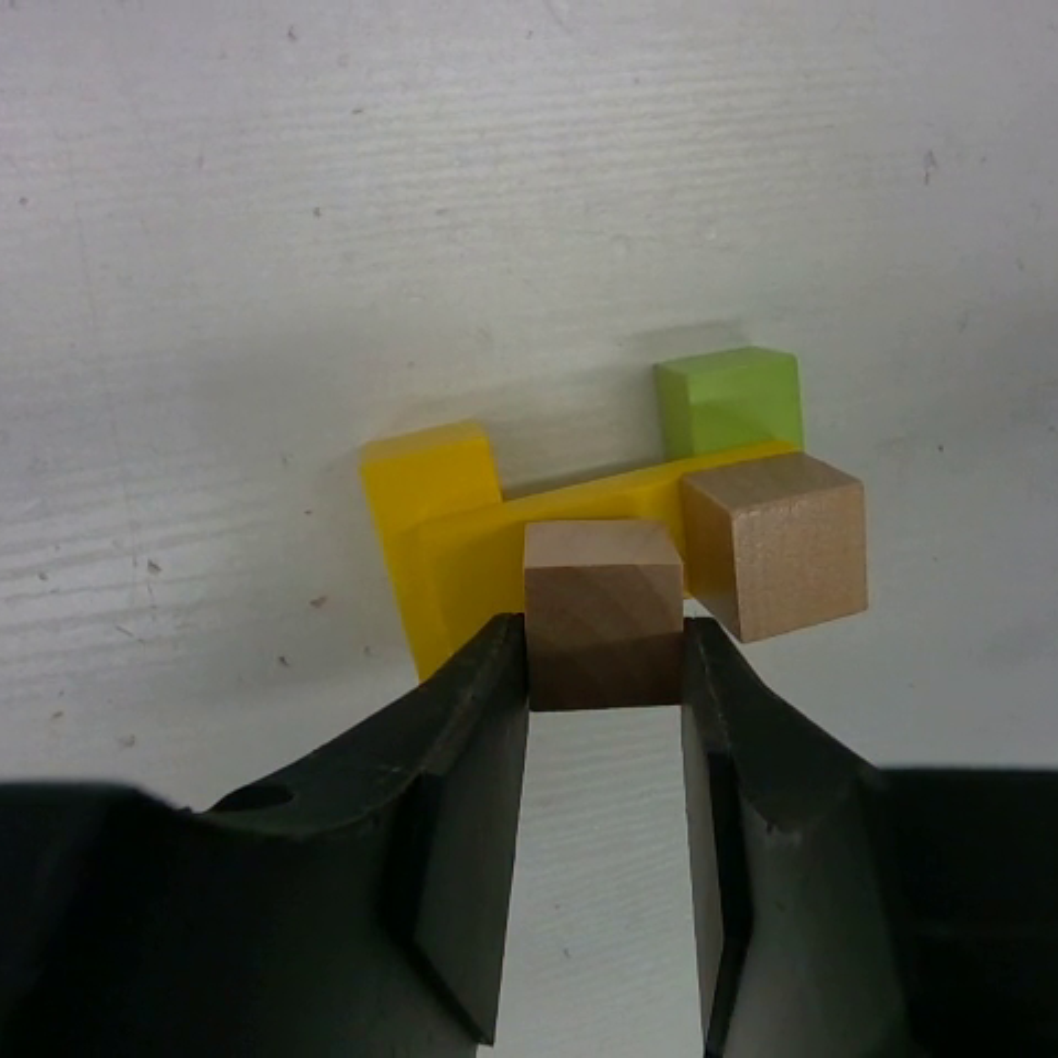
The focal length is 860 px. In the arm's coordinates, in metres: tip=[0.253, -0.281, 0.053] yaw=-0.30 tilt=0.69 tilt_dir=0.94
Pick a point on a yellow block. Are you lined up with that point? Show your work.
Yellow block: at (457, 571)
Where the gripper would land if lowered straight down: (597, 677)
Offset right in the image ≈ -0.022 m
Offset up in the image ≈ 0.015 m
Image right, in the arm's axes = (cos(yaw), sin(yaw)) = (cos(-0.30), sin(-0.30)) = (0.955, -0.296)
Image up, in the arm's axes = (-sin(yaw), cos(yaw)) = (0.296, 0.955)
Move = offset right × image right + offset up × image up = -0.022 × (0.955, -0.296) + 0.015 × (0.296, 0.955) = (-0.017, 0.021) m
Goal = tip + move = (0.253, -0.281) + (-0.017, 0.021) = (0.236, -0.260) m
Distance to move = √((-0.017)² + 0.021²) = 0.027 m
Lined up (within 0.02 m)? 0.027 ≥ 0.02, so no
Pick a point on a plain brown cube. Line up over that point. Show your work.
Plain brown cube: at (774, 527)
Where the gripper would land if lowered straight down: (597, 677)
Offset right in the image ≈ 0.028 m
Offset up in the image ≈ 0.027 m
Image right, in the arm's axes = (cos(yaw), sin(yaw)) = (cos(-0.30), sin(-0.30)) = (0.955, -0.296)
Image up, in the arm's axes = (-sin(yaw), cos(yaw)) = (0.296, 0.955)
Move = offset right × image right + offset up × image up = 0.028 × (0.955, -0.296) + 0.027 × (0.296, 0.955) = (0.035, 0.017) m
Goal = tip + move = (0.253, -0.281) + (0.035, 0.017) = (0.288, -0.264) m
Distance to move = √(0.035² + 0.017²) = 0.039 m
Lined up already (within 0.02 m)? 0.039 ≥ 0.02, so no
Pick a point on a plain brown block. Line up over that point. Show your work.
Plain brown block: at (602, 583)
Where the gripper would land if lowered straight down: (597, 677)
Offset right in the image ≈ -0.002 m
Offset up in the image ≈ 0.019 m
Image right, in the arm's axes = (cos(yaw), sin(yaw)) = (cos(-0.30), sin(-0.30)) = (0.955, -0.296)
Image up, in the arm's axes = (-sin(yaw), cos(yaw)) = (0.296, 0.955)
Move = offset right × image right + offset up × image up = -0.002 × (0.955, -0.296) + 0.019 × (0.296, 0.955) = (0.004, 0.019) m
Goal = tip + move = (0.253, -0.281) + (0.004, 0.019) = (0.257, -0.262) m
Distance to move = √(0.004² + 0.019²) = 0.019 m
Lined up already (within 0.02 m)? 0.019 < 0.02, so yes
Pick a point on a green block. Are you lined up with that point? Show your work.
Green block: at (730, 397)
Where the gripper would land if lowered straight down: (597, 677)
Offset right in the image ≈ 0.034 m
Offset up in the image ≈ 0.046 m
Image right, in the arm's axes = (cos(yaw), sin(yaw)) = (cos(-0.30), sin(-0.30)) = (0.955, -0.296)
Image up, in the arm's axes = (-sin(yaw), cos(yaw)) = (0.296, 0.955)
Move = offset right × image right + offset up × image up = 0.034 × (0.955, -0.296) + 0.046 × (0.296, 0.955) = (0.046, 0.034) m
Goal = tip + move = (0.253, -0.281) + (0.046, 0.034) = (0.299, -0.247) m
Distance to move = √(0.046² + 0.034²) = 0.057 m
Lined up (within 0.02 m)? 0.057 ≥ 0.02, so no
